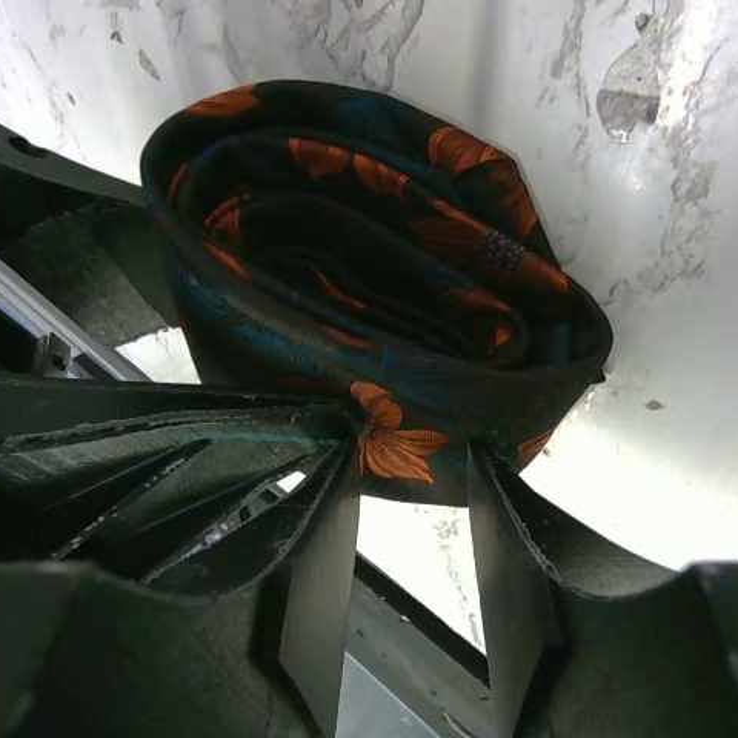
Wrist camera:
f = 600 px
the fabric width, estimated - 0.070 m
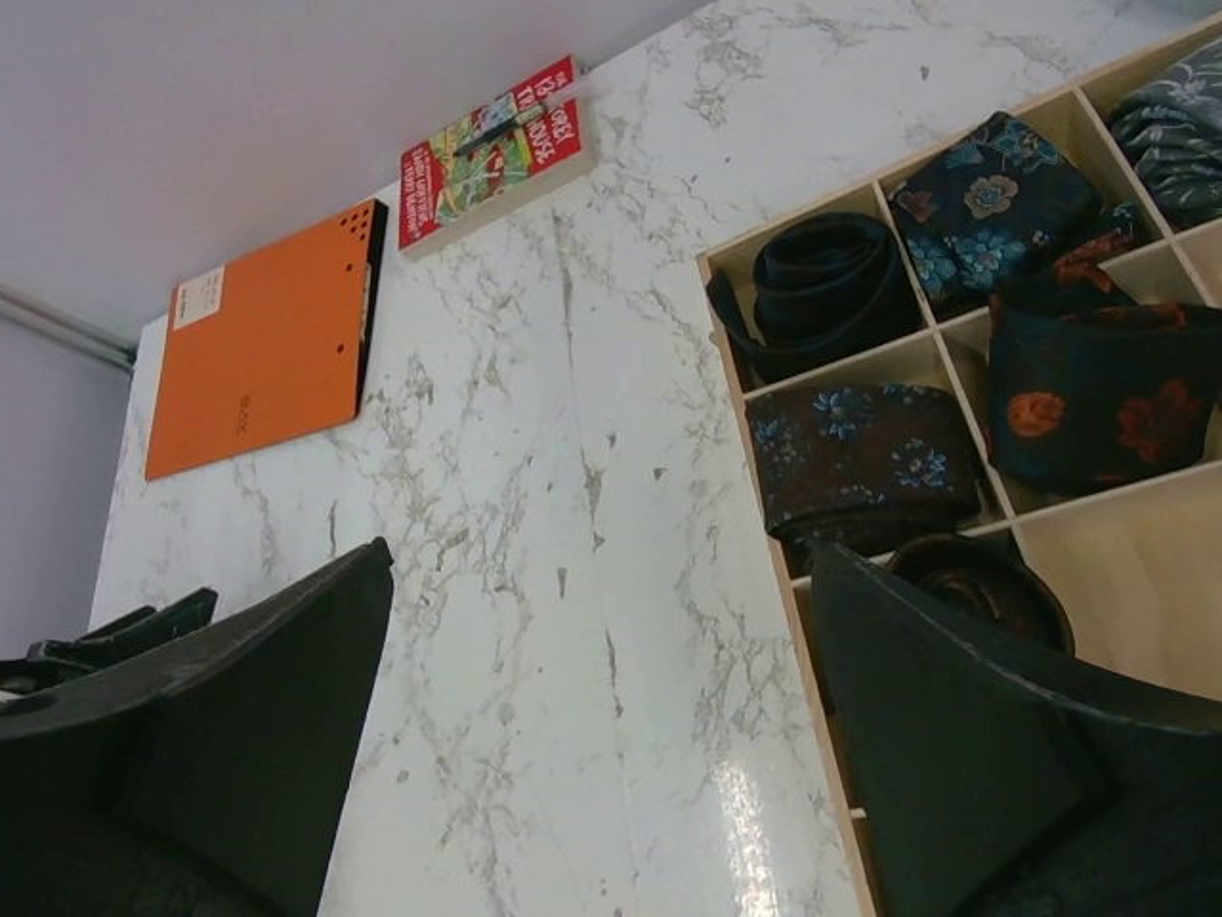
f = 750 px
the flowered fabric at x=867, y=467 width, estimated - 0.107 m
